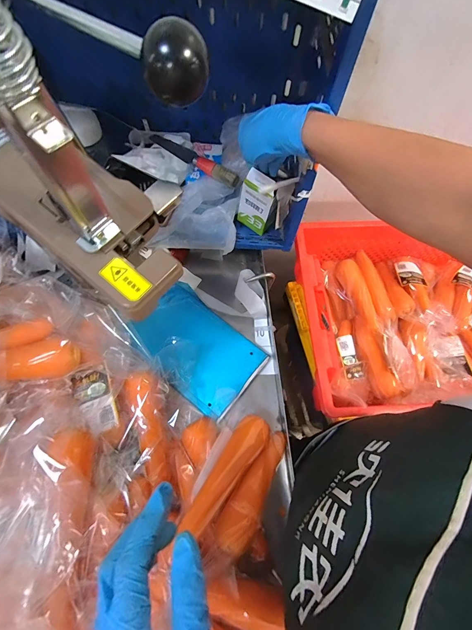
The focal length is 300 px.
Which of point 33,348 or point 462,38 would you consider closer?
point 33,348

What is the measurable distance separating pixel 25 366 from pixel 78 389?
0.234 feet

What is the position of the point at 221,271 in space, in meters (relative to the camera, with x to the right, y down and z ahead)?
(-0.030, -0.092, 0.634)

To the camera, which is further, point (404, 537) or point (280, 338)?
point (280, 338)

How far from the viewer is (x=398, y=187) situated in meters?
0.277

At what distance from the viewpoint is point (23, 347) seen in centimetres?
39.3

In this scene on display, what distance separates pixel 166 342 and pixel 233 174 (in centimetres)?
31.6

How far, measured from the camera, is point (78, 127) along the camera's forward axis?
52.0cm

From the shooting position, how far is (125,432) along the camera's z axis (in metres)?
0.404

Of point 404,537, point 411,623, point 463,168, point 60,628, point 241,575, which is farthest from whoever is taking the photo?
point 241,575

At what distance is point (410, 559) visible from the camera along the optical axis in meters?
0.186

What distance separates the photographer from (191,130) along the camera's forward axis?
57.8 cm

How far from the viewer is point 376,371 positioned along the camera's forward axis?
0.626 metres

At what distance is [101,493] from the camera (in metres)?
0.351

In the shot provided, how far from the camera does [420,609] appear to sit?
0.164 meters

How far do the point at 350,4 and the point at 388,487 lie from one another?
1.222 ft

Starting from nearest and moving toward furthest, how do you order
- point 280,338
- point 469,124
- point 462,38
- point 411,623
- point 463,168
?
point 411,623 < point 463,168 < point 462,38 < point 469,124 < point 280,338

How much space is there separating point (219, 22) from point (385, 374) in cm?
67.0

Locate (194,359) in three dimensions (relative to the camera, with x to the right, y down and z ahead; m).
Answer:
(-0.070, 0.075, 0.498)

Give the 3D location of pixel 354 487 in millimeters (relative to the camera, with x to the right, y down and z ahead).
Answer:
(107, 156, 271)

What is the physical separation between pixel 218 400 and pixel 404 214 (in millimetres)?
361

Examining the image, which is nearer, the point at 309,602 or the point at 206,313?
the point at 309,602

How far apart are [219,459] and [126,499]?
0.121 m
